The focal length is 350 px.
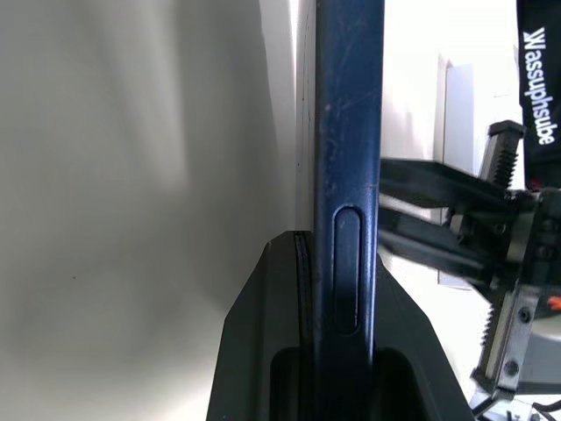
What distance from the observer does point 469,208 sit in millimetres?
150

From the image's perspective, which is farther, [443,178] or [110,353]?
[443,178]

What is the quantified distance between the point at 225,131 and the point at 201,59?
0.072 feet

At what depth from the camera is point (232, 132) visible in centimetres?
10.7

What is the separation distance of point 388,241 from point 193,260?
0.076 metres

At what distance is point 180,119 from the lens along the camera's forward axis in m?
0.095

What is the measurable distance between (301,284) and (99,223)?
4.8 cm

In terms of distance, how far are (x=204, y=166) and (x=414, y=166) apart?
8.4cm

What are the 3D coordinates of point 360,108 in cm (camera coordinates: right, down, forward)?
(1.3, -1.7, 5.8)

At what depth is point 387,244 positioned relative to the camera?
5.28 inches

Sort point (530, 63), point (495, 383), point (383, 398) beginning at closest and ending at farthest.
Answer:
point (383, 398), point (495, 383), point (530, 63)

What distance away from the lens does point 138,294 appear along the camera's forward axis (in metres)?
0.084

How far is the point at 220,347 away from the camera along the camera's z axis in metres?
0.060

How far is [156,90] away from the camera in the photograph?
9.1 cm

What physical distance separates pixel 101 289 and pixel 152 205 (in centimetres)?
2.3

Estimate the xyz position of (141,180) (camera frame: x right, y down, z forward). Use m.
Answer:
(-0.035, -0.008, 0.086)

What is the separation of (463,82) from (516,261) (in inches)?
6.96

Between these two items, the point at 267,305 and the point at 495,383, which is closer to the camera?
the point at 267,305

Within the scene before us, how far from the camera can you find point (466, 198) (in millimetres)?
147

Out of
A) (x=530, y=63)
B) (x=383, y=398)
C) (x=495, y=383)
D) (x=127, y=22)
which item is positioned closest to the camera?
(x=383, y=398)

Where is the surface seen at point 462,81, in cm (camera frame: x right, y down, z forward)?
(13.9, -10.0, 26.0)

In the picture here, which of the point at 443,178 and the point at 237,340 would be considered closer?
the point at 237,340

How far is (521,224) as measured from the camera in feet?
0.462
